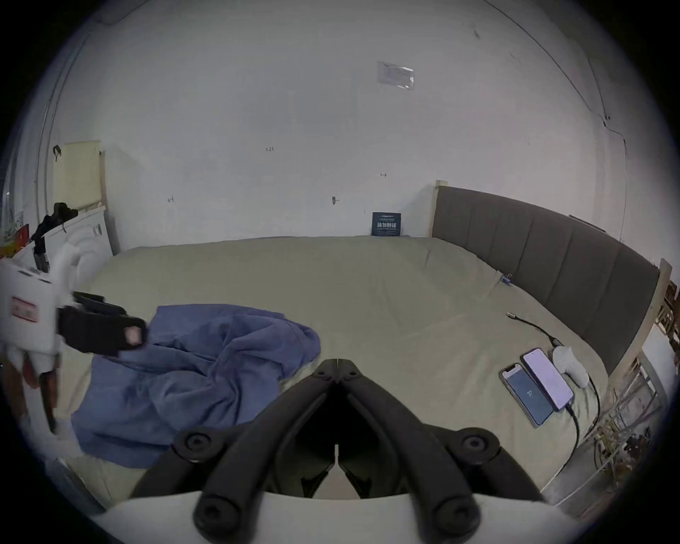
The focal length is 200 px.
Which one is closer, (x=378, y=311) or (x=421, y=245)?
(x=378, y=311)

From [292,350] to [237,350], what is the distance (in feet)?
0.29

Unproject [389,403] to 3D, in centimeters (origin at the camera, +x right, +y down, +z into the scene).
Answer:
(1.9, 5.1, 6.6)

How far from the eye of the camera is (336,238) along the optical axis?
100.8 centimetres

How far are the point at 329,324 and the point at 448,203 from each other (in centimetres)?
91.5

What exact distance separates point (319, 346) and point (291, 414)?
298 mm

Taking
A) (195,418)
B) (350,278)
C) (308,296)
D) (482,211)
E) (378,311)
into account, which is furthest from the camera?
(482,211)

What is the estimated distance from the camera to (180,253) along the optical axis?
0.79 m

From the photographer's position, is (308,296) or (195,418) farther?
(308,296)

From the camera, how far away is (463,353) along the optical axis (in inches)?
12.94

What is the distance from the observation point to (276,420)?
5.5 cm

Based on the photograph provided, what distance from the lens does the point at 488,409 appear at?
215 millimetres

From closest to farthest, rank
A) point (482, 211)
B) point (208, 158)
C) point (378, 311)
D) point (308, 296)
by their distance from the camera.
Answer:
point (378, 311), point (308, 296), point (482, 211), point (208, 158)

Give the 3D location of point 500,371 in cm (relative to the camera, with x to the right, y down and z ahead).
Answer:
(30.8, 19.0, 27.4)

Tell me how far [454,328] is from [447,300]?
0.350ft

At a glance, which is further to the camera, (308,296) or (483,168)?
(483,168)

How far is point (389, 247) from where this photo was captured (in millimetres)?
874

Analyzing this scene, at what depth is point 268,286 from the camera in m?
0.54

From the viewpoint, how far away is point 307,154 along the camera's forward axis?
0.91 m

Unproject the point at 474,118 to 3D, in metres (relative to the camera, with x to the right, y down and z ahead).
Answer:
(0.891, -1.019, 0.873)

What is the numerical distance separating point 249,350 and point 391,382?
22.9cm

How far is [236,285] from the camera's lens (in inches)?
20.86

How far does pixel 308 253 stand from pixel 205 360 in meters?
0.58
